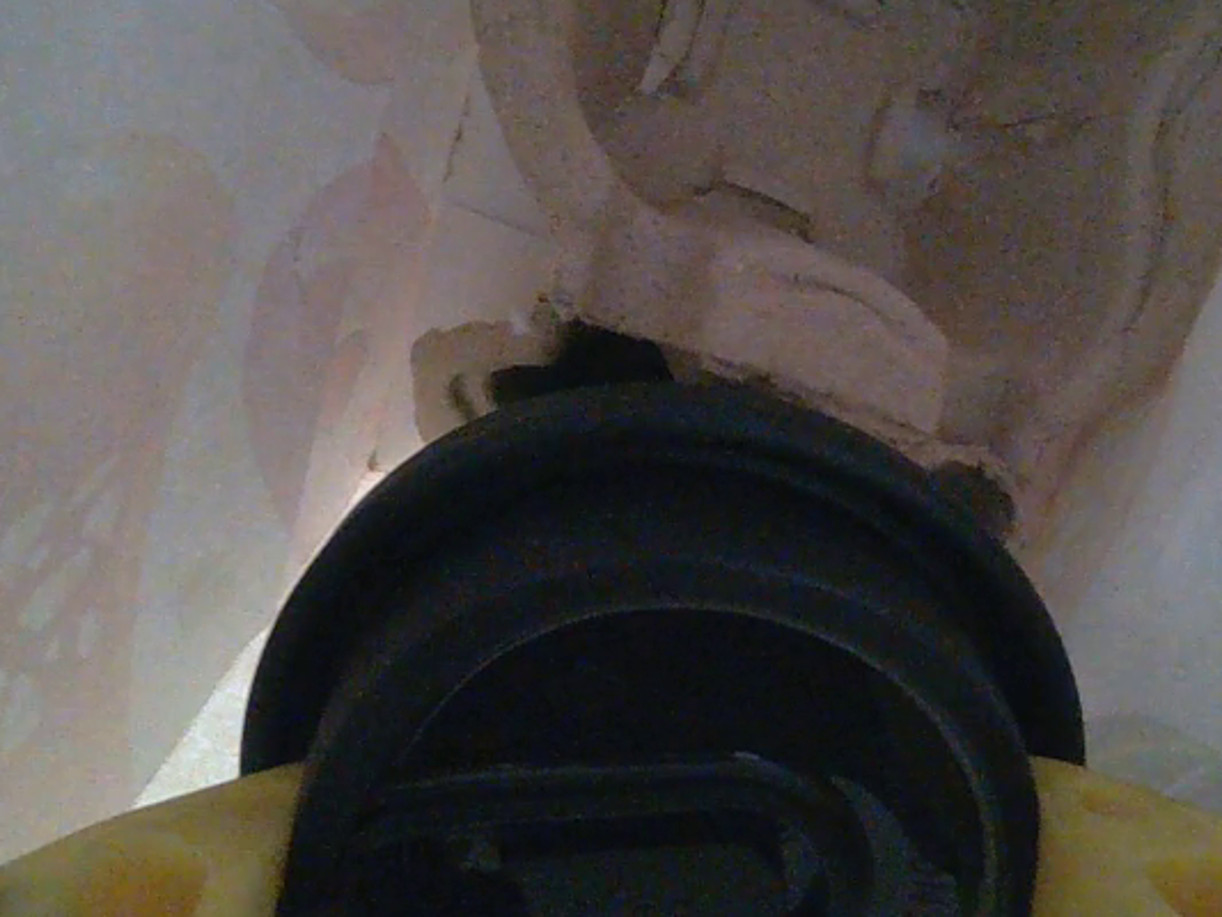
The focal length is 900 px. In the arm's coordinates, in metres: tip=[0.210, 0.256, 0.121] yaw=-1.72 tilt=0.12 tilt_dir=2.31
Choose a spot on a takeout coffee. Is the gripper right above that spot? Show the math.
Takeout coffee: at (656, 702)
Spot straight below the gripper: (691, 801)
Offset right in the image ≈ -0.002 m
Offset up in the image ≈ 0.021 m
Image right, in the arm's axes = (cos(yaw), sin(yaw)) = (cos(-1.72), sin(-1.72)) = (-0.149, -0.989)
Image up, in the arm's axes = (-sin(yaw), cos(yaw)) = (0.989, -0.149)
Move = offset right · image right + offset up · image up = -0.002 · (-0.149, -0.989) + 0.021 · (0.989, -0.149) = (0.021, -0.001) m
Target = tip + move = (0.210, 0.256) + (0.021, -0.001) = (0.231, 0.255) m
Distance to move = √(0.021² + (-0.001)²) = 0.021 m
Lined up (within 0.02 m)? 0.021 ≥ 0.02, so no
